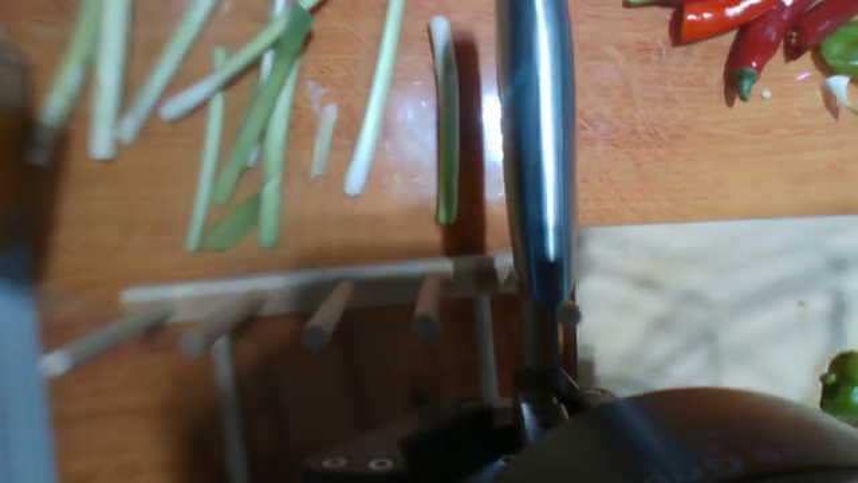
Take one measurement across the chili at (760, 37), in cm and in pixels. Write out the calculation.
Real size ≈ 1.8 cm
Opposite edges: (745, 27), (777, 49)
Size in pixels = √((777 - 745)² + (49 - 27)²) = 39 px
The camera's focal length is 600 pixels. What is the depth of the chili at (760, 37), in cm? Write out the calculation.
Depth = focal length × real size / size in pixels = 600 × 1.8 / 39 = 27.7 cm
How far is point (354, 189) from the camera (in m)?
0.299
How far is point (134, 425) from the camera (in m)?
0.317
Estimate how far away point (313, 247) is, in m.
0.309
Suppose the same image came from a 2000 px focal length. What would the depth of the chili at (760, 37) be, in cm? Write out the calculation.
Depth = focal length × real size / size in pixels = 2000 × 1.8 / 39 = 92.3 cm
